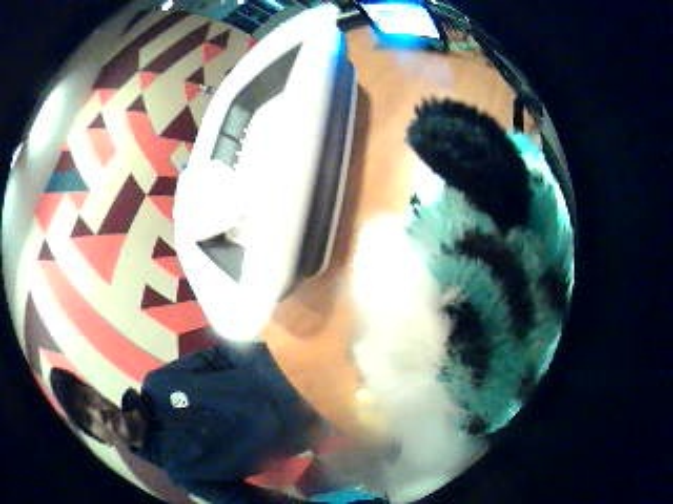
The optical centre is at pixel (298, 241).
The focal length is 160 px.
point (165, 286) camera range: 1075 millimeters
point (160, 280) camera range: 1084 millimeters
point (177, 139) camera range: 1643 millimeters
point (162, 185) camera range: 1612 millimeters
